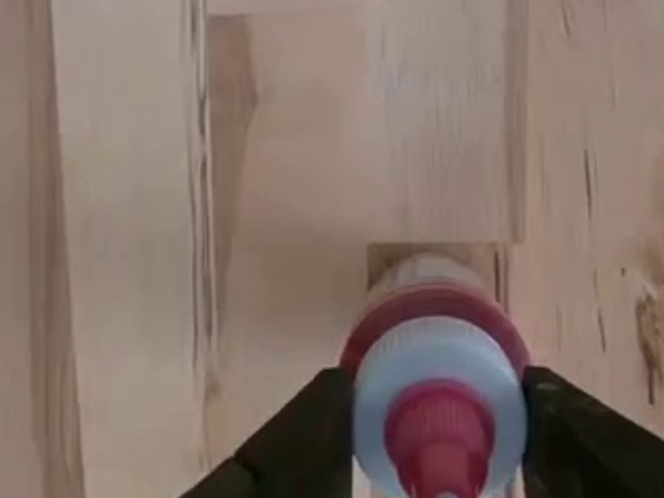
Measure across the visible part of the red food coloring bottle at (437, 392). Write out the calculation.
Real size ≈ 2.3 cm
Edges: (355, 392), (519, 392)
Apparent size = 519 - 355 = 164 px
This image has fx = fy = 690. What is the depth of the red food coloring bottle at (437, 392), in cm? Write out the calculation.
Distance = focal length · real size / apparent size = 690 · 2.3 / 164 = 9.7 cm
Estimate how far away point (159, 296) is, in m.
0.20
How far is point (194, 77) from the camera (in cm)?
18.8
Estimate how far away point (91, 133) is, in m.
0.19
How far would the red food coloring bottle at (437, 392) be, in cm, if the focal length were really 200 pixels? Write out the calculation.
Distance = focal length · real size / apparent size = 200 · 2.3 / 164 = 2.8 cm
